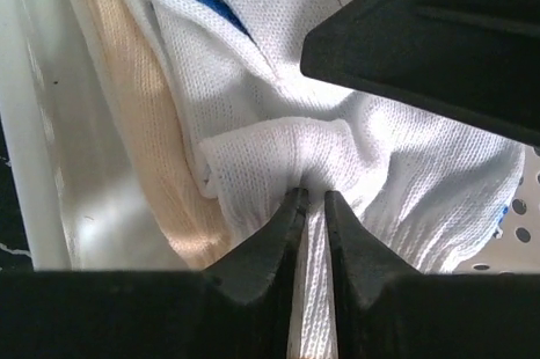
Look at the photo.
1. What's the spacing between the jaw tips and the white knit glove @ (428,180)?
The distance from the fingertips to the white knit glove @ (428,180) is 0.039 m.
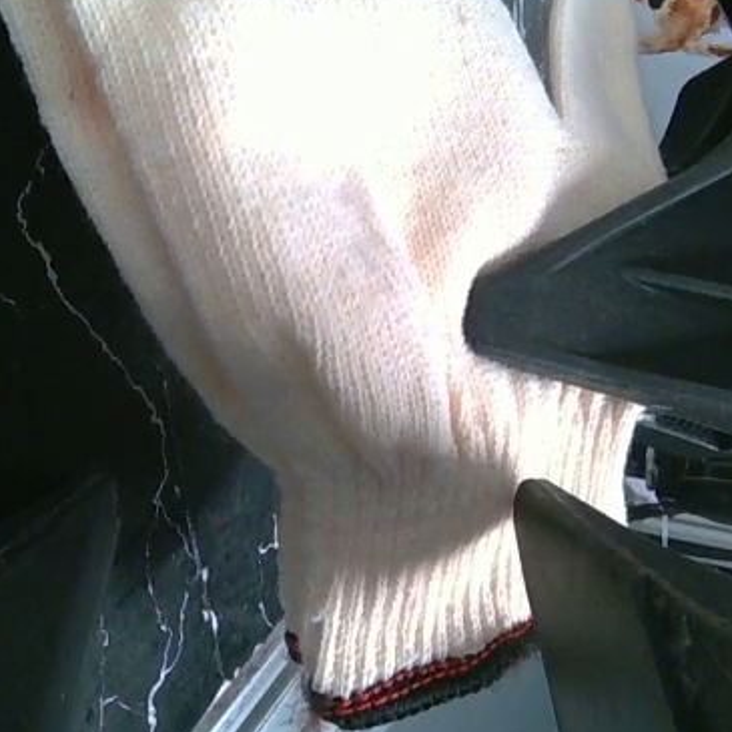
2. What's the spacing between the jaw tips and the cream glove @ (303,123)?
The distance from the fingertips to the cream glove @ (303,123) is 0.068 m.
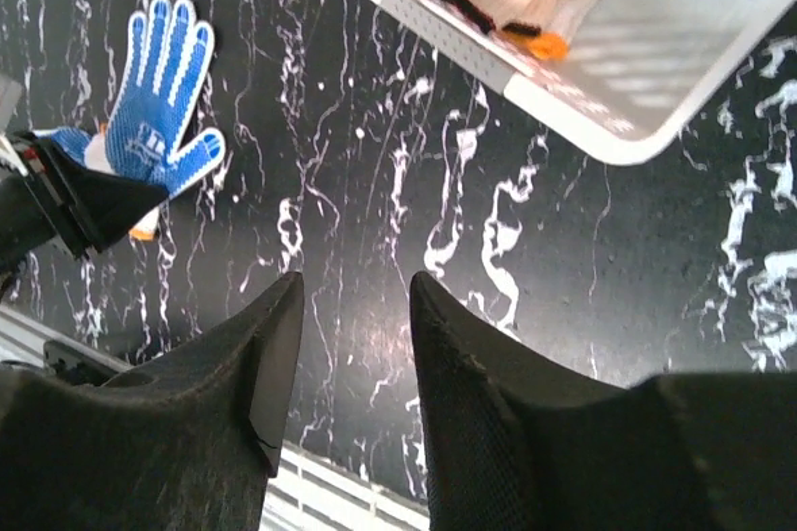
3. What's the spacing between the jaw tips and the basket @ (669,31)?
The distance from the fingertips to the basket @ (669,31) is 0.218 m.
